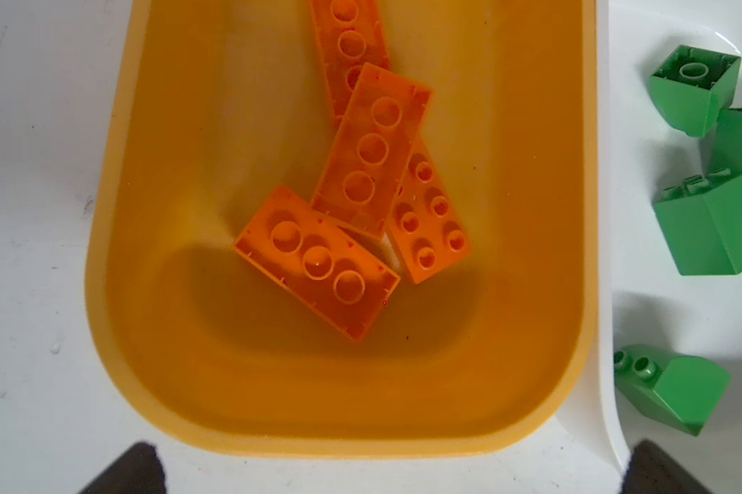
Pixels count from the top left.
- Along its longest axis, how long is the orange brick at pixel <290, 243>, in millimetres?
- 64 millimetres
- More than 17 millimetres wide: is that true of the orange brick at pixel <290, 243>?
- yes
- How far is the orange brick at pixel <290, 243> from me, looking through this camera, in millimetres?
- 200 millimetres
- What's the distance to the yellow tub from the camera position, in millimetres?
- 192 millimetres
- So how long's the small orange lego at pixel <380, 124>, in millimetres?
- 63 millimetres
